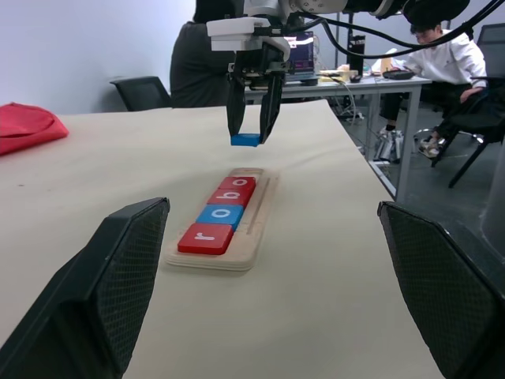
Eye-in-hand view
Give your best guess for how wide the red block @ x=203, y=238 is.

0.03 metres

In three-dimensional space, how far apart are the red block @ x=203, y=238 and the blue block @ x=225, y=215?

0.03 metres

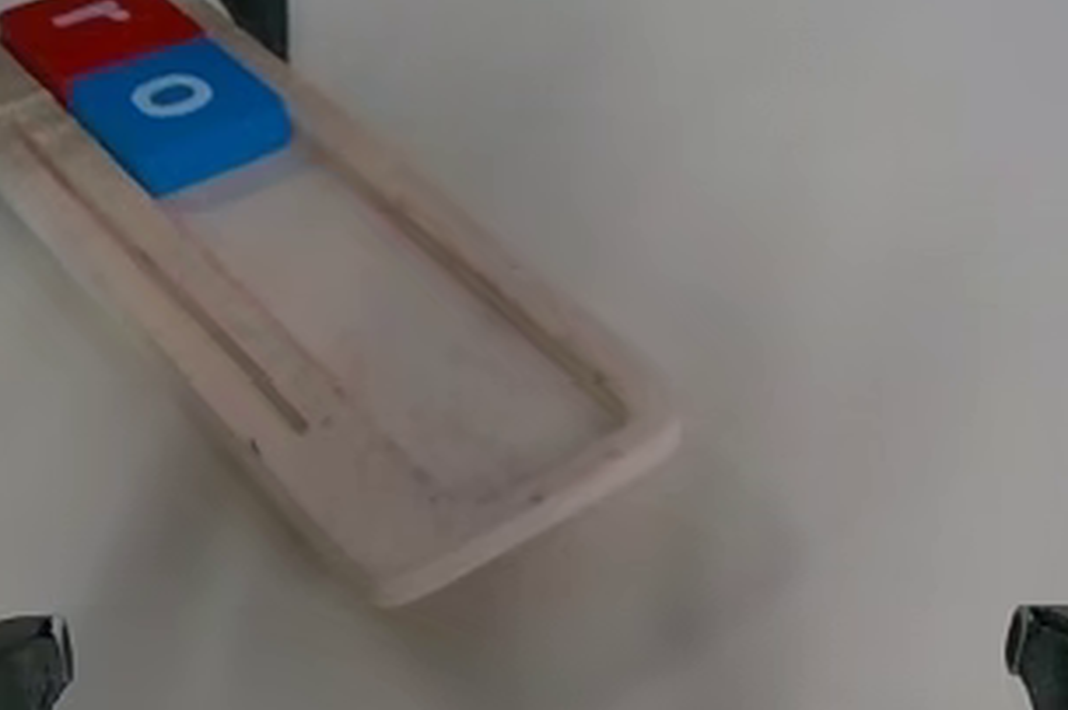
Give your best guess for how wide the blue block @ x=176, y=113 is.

0.03 metres

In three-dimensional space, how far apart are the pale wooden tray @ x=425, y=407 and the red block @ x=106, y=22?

0.13 metres

